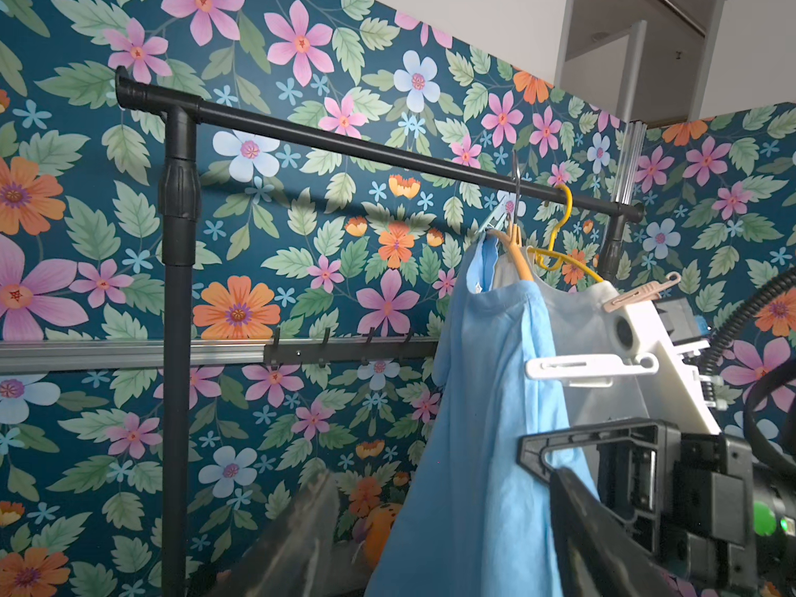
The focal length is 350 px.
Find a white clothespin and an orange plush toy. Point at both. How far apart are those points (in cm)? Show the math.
White clothespin: pixel (587, 369), depth ~ 22.3 cm
Orange plush toy: pixel (384, 514), depth ~ 66.9 cm
Difference across the image ~ 41.3 cm
Depth difference = 66.9 - 22.3 = 44.6 cm
Straight-line distance = sqrt(difference across the image**2 + depth difference**2) = sqrt(41.3**2 + 44.6**2) = 60.8 cm
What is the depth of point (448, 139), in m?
0.654
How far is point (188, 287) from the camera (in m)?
0.339
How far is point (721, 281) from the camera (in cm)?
71.7
